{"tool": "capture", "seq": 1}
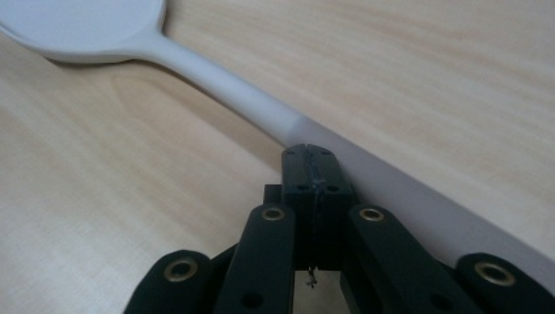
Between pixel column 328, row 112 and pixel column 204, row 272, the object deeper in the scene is pixel column 328, row 112.
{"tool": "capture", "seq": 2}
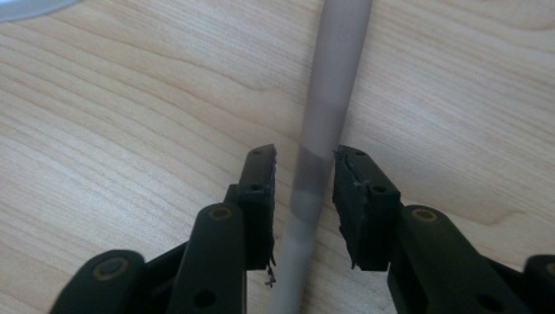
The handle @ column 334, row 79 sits 11.5 cm from the camera.
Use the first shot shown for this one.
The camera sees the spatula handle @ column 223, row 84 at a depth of 13.8 cm.
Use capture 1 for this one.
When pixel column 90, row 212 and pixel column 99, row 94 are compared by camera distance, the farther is pixel column 99, row 94.
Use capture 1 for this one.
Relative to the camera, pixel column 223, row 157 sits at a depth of 12.6 cm.
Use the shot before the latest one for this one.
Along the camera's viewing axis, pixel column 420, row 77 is 14.4 cm out.
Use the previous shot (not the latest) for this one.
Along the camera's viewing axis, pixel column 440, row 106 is 13.5 cm out.
